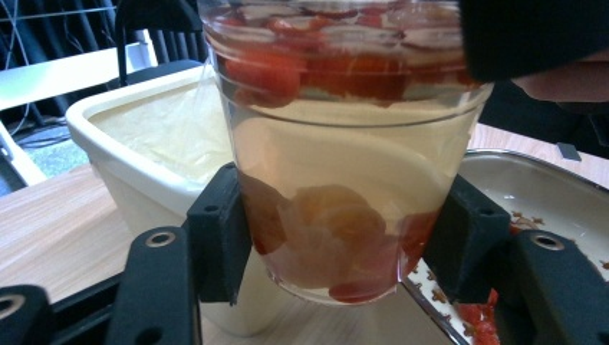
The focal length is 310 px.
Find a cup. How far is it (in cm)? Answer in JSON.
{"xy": [354, 98], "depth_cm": 5.6}
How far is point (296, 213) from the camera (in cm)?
7.3
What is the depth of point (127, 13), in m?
0.808
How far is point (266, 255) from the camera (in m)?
0.089
